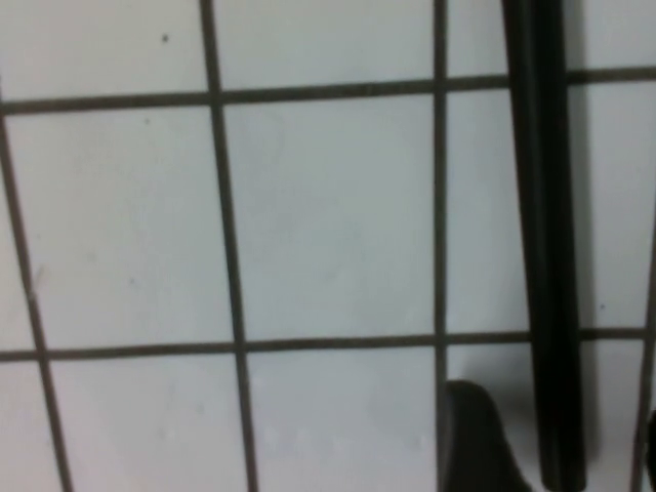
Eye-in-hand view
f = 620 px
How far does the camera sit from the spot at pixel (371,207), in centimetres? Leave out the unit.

15

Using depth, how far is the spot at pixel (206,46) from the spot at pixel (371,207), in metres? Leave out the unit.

0.05

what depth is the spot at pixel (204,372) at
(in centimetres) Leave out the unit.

16

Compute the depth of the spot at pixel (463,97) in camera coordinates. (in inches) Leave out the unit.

5

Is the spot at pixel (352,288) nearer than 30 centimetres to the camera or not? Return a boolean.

true

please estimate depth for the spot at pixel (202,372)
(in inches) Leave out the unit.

6

